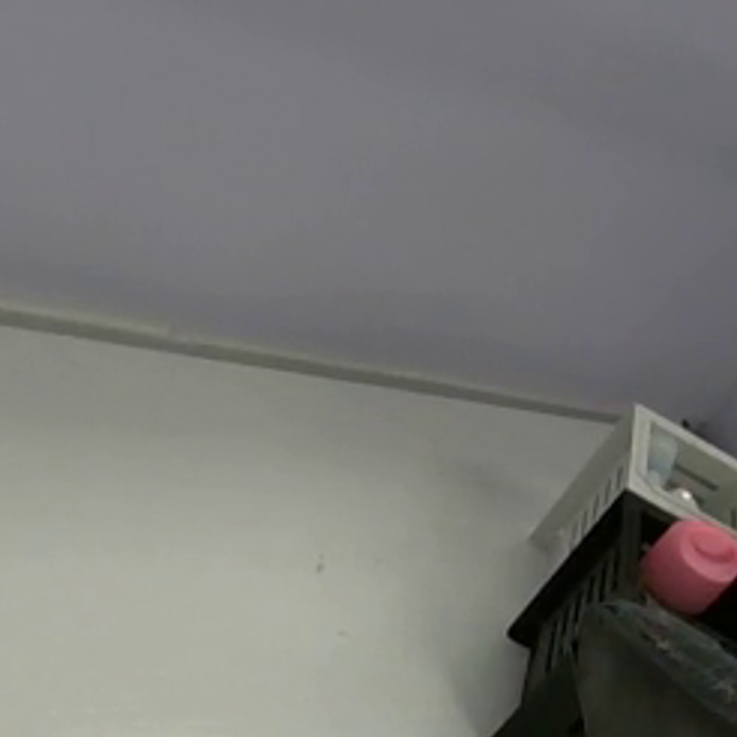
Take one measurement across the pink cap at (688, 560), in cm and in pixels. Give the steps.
Actual size ≈ 4.0 cm
Endpoints: (662, 535), (720, 592)
Size in pixels = sqrt((720 - 662)^2 + (592 - 535)^2) = 81 px
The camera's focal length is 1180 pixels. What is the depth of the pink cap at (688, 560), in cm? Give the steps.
Depth = focal length * actual size / size in pixels = 1180 * 4.0 / 81 = 58.3 cm
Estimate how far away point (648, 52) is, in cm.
79.5
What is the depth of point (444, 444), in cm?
86.9
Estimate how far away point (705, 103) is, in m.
0.84
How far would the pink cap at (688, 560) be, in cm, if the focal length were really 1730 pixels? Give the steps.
Depth = focal length * actual size / size in pixels = 1730 * 4.0 / 81 = 85.4 cm
